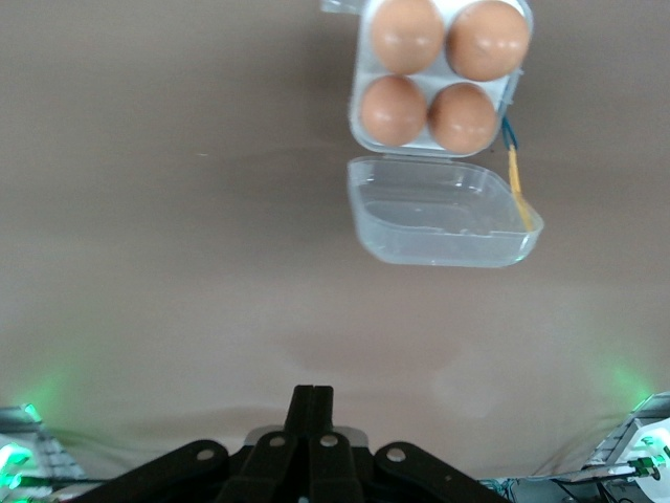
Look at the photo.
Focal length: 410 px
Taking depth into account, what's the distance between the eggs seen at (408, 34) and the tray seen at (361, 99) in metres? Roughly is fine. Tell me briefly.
Going straight from the eggs seen at (408, 34) to the tray seen at (361, 99) covers 0.05m.
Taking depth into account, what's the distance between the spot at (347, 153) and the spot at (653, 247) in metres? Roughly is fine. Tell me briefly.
Going straight from the spot at (347, 153) to the spot at (653, 247) covers 0.32m.
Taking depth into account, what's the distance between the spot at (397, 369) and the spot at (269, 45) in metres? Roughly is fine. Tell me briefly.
Going straight from the spot at (397, 369) to the spot at (269, 45) covers 0.38m.
